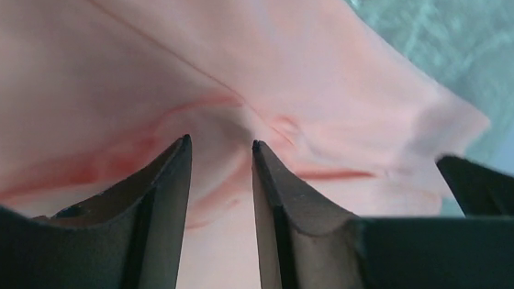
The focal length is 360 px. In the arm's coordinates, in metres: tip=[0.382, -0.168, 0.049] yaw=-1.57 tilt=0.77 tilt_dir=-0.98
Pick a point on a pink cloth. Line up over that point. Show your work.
Pink cloth: at (125, 16)
Spot straight below the gripper: (188, 122)
Gap right in the image: about -0.024 m
Gap up in the image: about 0.052 m
Image right, in the arm's axes = (cos(yaw), sin(yaw)) = (cos(-1.57), sin(-1.57)) = (0.001, -1.000)
Image up, in the arm's axes = (-sin(yaw), cos(yaw)) = (1.000, 0.001)
Move = gap right * image right + gap up * image up = -0.024 * (0.001, -1.000) + 0.052 * (1.000, 0.001) = (0.052, 0.024) m
New position = tip + move = (0.382, -0.168) + (0.052, 0.024) = (0.434, -0.144) m
Distance to move = sqrt(0.052^2 + 0.024^2) = 0.057 m
Lined up before moving (within 0.02 m)? 0.057 >= 0.02, so no
